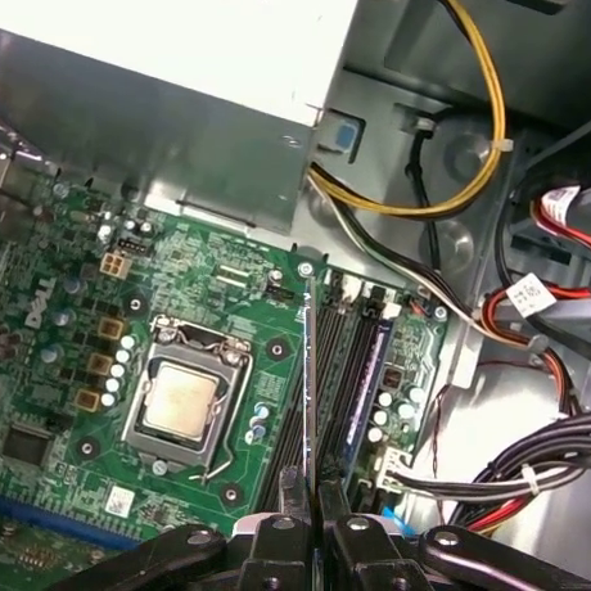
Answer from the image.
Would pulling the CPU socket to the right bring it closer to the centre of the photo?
yes
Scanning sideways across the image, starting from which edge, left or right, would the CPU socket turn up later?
right
